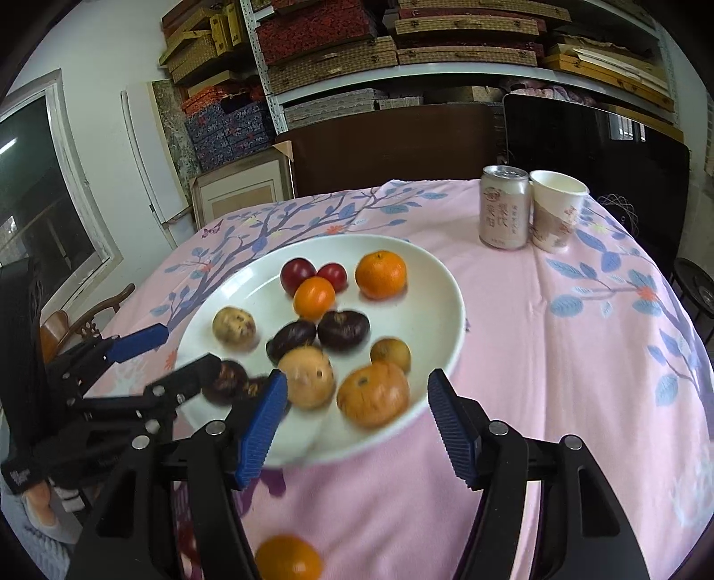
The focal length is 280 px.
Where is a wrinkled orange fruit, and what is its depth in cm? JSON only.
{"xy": [373, 394], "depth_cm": 14.9}
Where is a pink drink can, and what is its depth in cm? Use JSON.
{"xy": [503, 207], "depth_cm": 25.7}
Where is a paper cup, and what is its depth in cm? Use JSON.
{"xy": [556, 209], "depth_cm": 22.7}
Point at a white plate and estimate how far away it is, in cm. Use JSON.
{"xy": [437, 285], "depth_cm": 23.0}
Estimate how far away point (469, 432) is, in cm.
7.0
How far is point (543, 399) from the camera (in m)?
0.152
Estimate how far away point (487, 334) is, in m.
0.209
